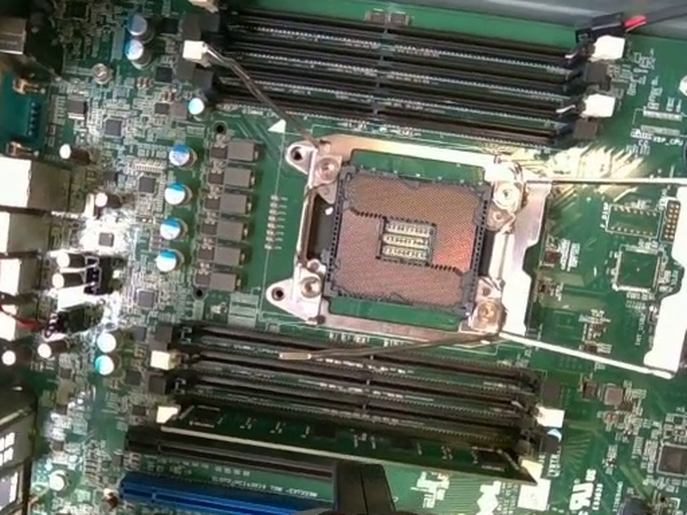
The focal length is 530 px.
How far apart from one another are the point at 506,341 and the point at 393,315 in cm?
4.6

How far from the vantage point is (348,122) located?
211 millimetres

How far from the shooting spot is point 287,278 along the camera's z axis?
0.213 meters

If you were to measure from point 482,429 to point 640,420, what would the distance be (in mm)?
64

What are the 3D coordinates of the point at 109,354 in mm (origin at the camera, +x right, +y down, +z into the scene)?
(-95, 39, 208)

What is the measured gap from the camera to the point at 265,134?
211mm

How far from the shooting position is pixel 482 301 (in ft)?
0.684

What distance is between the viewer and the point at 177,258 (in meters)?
0.206

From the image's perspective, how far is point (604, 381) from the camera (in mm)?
213

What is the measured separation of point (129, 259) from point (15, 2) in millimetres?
106

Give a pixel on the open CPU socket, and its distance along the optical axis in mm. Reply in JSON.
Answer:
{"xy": [408, 230], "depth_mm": 211}

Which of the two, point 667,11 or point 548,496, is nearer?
point 667,11

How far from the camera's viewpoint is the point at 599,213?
0.212 m

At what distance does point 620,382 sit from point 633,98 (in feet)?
0.367

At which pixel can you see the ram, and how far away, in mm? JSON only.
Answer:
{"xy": [346, 436], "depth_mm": 202}

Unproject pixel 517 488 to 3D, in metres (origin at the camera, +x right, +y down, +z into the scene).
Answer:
(0.071, 0.095, 0.214)

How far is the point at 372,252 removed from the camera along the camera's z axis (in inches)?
8.28
